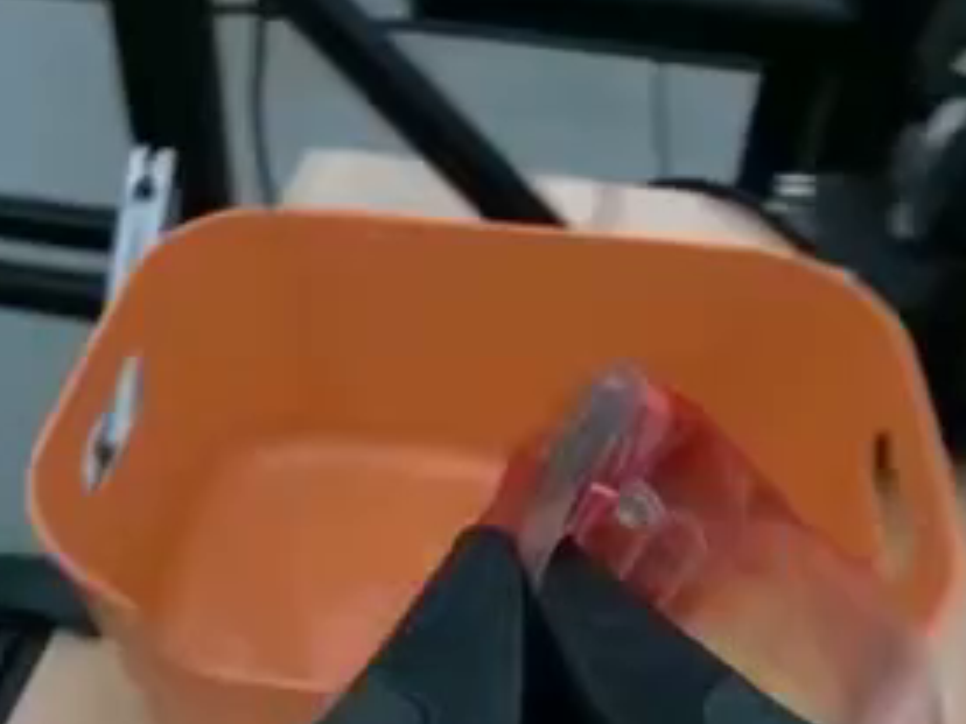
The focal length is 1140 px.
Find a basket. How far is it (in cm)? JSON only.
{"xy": [334, 355], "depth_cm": 46.4}
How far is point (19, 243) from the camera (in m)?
0.605
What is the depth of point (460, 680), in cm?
7.3
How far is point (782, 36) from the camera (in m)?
0.696
